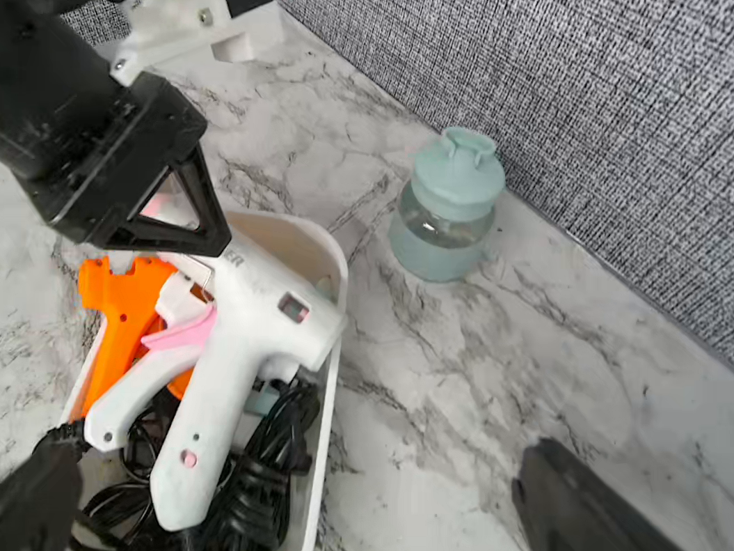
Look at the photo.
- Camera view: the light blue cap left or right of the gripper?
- Right.
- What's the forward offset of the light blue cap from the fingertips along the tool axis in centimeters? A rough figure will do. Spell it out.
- Twenty-six centimetres.
